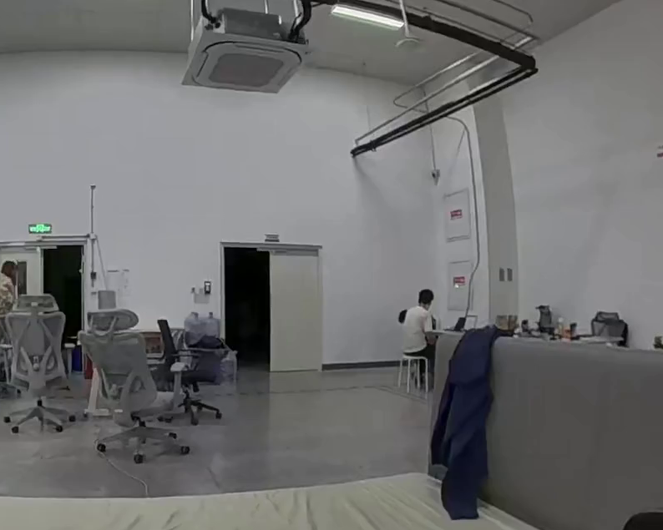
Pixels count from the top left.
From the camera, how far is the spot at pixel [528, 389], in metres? about 1.30 meters
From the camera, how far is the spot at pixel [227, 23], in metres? about 3.72 meters
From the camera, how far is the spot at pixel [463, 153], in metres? about 8.63 meters
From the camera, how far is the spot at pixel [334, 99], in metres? about 8.61 meters
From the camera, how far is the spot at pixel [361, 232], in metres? about 8.58 meters
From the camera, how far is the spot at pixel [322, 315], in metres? about 8.13 meters
